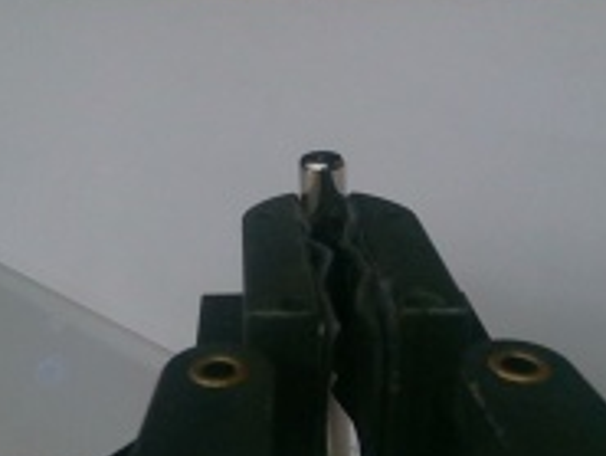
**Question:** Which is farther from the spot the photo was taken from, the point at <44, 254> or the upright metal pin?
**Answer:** The point at <44, 254>.

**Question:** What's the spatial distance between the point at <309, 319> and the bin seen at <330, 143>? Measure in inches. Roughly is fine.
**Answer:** Not found.

